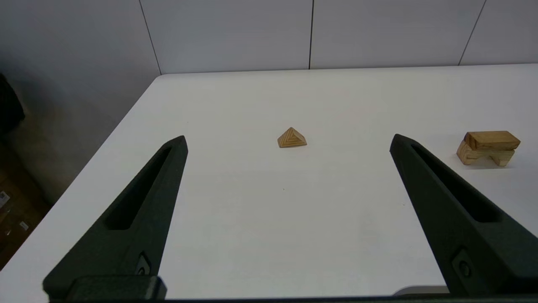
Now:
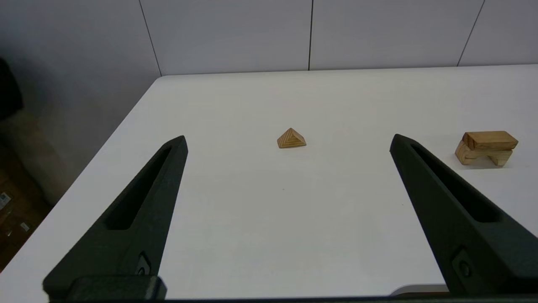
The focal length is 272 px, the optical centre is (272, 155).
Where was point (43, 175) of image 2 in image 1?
[43, 174]
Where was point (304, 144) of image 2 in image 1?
[305, 143]
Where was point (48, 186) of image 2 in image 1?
[47, 185]
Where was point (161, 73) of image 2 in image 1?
[161, 72]
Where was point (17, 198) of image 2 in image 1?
[17, 197]
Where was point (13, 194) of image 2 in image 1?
[12, 193]
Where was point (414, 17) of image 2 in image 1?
[415, 16]
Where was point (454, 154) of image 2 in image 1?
[456, 154]
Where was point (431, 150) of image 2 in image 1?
[432, 150]
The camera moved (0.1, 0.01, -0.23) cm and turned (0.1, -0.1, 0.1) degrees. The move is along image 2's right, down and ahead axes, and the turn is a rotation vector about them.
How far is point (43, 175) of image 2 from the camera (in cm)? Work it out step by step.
Same point in image 1: (43, 174)
Lens distortion: small
With the camera's turn undone = (43, 174) rotated by (-0.1, 0.1, -0.1) degrees = (44, 175)
Shift in x = 44 − 43 = 1 px, too small to triangulate
Depth by eye ≈ 98.5 cm
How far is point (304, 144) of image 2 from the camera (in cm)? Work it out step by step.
Same point in image 1: (305, 143)
Lens distortion: small
With the camera's turn undone = (305, 143) rotated by (-0.1, 0.1, -0.1) degrees = (305, 143)
Shift in x = 305 − 304 = 1 px, too small to triangulate
Depth by eye ≈ 46.8 cm
